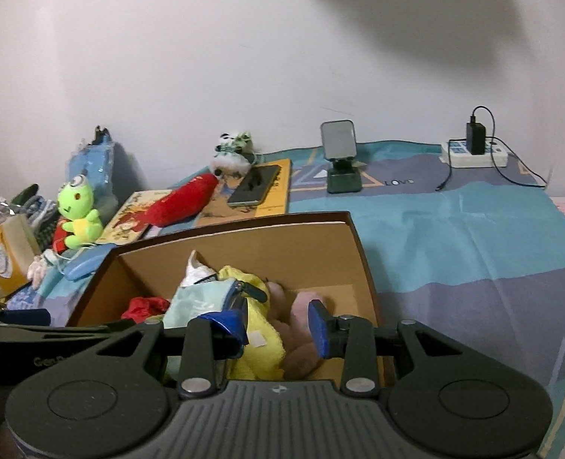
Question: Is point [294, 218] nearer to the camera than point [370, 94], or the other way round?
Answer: Point [294, 218] is in front.

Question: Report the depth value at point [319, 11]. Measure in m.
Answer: Depth: 0.446 metres.

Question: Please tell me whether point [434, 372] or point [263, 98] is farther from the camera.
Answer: Point [263, 98], I'd say.

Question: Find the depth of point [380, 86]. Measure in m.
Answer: That's 0.530 metres.

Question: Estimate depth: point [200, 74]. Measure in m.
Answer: Roughly 0.568 metres from the viewpoint.

